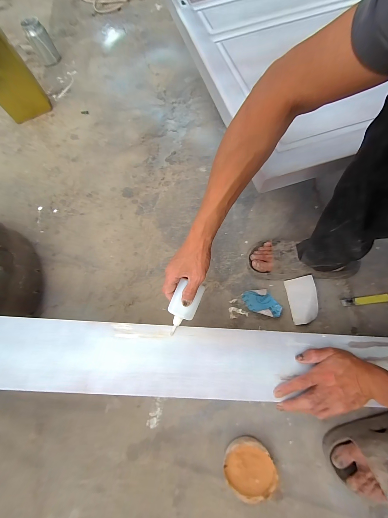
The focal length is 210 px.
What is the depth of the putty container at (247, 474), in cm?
41.0
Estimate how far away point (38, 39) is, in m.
0.911
